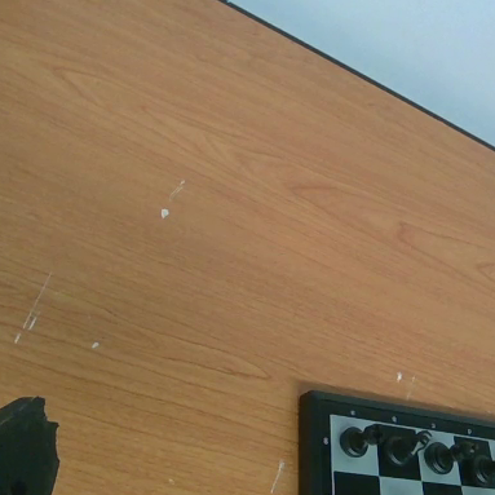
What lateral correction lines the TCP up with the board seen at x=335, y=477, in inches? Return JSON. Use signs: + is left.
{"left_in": -1.0}
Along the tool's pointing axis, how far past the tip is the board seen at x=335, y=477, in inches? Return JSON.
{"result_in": 5.4}
